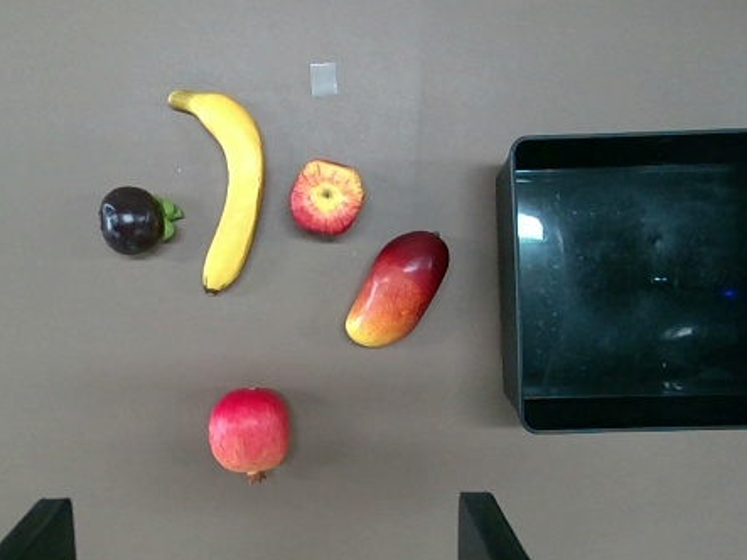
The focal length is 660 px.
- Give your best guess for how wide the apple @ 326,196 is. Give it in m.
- roughly 0.06m
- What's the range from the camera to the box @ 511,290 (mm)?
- It's 563mm away.
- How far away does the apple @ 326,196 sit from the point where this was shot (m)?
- About 0.57m from the camera.
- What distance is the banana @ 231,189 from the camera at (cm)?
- Estimated at 59cm.
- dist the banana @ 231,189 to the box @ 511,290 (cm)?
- The distance is about 26cm.
